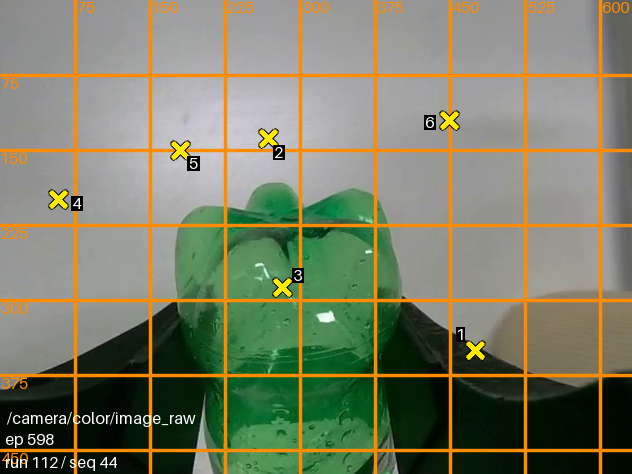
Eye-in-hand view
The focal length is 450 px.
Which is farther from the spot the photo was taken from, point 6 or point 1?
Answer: point 6
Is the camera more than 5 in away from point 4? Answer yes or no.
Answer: Yes.
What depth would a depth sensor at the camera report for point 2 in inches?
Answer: 12.8
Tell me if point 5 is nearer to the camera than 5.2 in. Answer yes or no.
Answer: No.
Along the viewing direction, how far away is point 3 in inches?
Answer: 4.0
